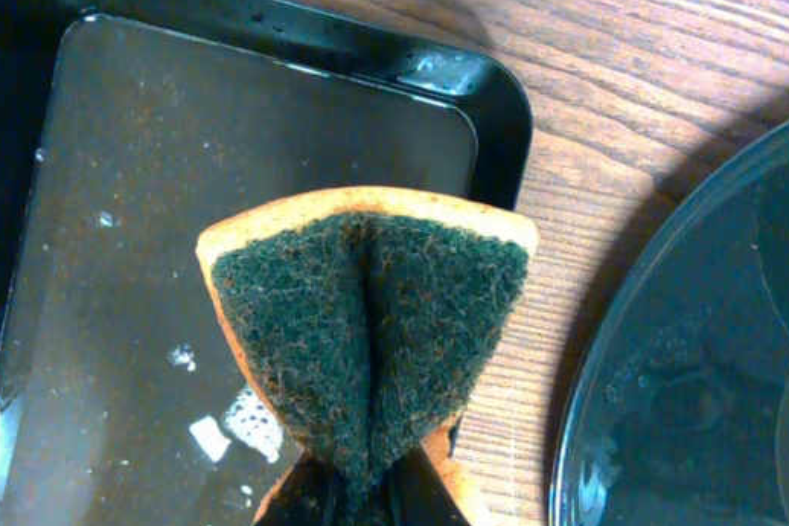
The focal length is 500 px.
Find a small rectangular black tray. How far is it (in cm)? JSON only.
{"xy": [404, 75], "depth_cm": 19.3}
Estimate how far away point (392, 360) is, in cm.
8.0
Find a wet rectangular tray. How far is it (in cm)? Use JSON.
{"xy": [156, 112], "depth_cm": 19.6}
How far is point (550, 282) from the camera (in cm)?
22.0
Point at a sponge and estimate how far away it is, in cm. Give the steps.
Position in the image: (366, 276)
Endpoints: (264, 401), (534, 229)
Size in pixels = √((534 − 264)² + (401 − 229)²) = 320 px
Physical size ≈ 5.1 cm
Distance = focal length × physical size ÷ size in pixels = 500 × 5.1 ÷ 320 = 8.0 cm
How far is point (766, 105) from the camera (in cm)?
22.4
